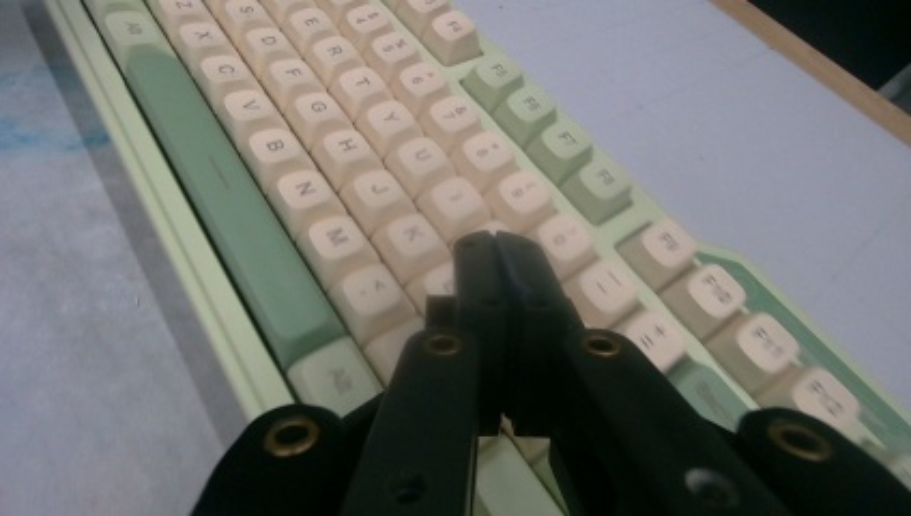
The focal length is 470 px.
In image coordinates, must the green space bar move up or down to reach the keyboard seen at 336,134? Up
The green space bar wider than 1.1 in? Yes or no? No
